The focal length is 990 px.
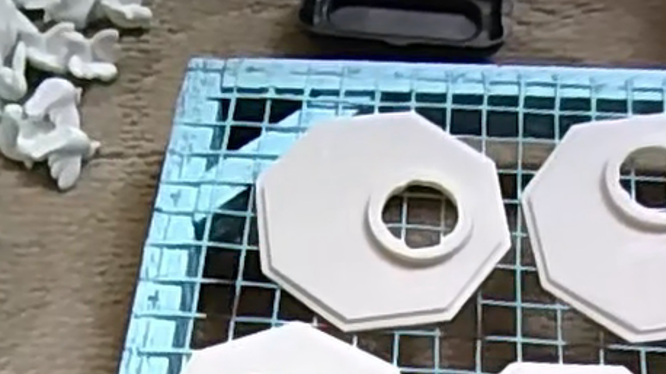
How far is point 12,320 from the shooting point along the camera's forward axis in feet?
1.51

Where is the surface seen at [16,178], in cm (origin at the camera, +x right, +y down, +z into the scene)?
(-15.8, -0.4, 50.5)

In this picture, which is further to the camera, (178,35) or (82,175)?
(178,35)

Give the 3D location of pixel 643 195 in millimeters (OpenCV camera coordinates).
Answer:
(133, 4, 416)

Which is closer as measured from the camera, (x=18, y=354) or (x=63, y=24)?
(x=18, y=354)

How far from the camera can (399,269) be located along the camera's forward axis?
1.304 ft

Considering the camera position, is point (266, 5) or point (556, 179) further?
point (266, 5)

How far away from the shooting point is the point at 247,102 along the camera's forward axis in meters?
0.45

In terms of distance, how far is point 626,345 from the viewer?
15.11 inches

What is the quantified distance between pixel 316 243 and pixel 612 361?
128 mm

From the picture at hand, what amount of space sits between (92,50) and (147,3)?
0.05 m

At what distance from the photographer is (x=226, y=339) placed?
38.9 cm

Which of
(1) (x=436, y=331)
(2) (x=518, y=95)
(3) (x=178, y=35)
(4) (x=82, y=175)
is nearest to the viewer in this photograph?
(1) (x=436, y=331)

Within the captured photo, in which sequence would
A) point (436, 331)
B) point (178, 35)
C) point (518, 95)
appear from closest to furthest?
point (436, 331), point (518, 95), point (178, 35)

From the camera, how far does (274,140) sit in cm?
44.0

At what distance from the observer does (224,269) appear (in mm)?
414

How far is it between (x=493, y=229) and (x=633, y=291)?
0.06 meters

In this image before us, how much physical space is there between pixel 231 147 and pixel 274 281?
73mm

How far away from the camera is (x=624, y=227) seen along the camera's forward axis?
402 mm

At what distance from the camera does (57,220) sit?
1.603ft

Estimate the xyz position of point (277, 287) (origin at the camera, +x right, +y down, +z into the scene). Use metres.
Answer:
(-0.022, 0.041, 0.398)

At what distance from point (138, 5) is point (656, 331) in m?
0.33

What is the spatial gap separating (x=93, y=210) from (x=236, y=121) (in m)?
0.10
